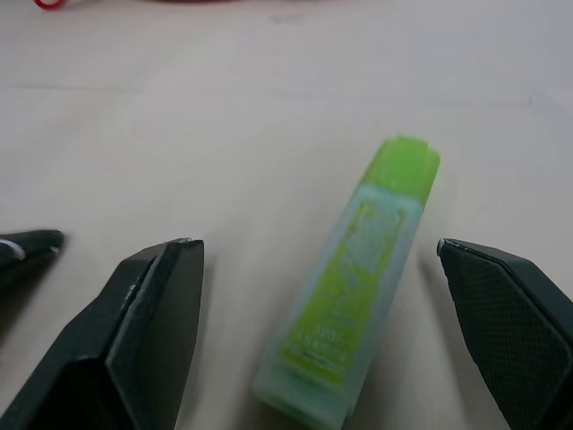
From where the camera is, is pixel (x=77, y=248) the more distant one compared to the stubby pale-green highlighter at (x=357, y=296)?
Yes
